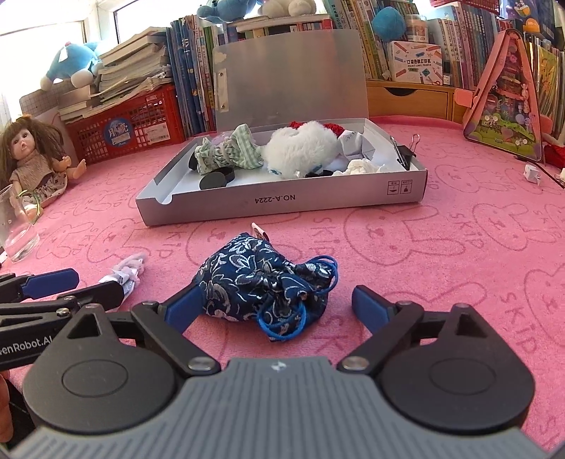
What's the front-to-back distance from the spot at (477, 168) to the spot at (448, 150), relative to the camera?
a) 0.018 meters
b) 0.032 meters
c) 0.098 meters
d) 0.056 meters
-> d) 0.056 meters
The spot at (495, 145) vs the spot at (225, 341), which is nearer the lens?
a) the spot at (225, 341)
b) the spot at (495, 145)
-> a) the spot at (225, 341)
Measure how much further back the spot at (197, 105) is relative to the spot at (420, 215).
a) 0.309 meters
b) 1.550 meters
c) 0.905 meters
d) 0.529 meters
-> a) 0.309 meters
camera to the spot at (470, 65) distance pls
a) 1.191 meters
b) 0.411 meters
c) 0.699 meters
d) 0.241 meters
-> b) 0.411 meters
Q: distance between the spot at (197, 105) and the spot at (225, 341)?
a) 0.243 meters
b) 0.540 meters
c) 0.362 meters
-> b) 0.540 meters
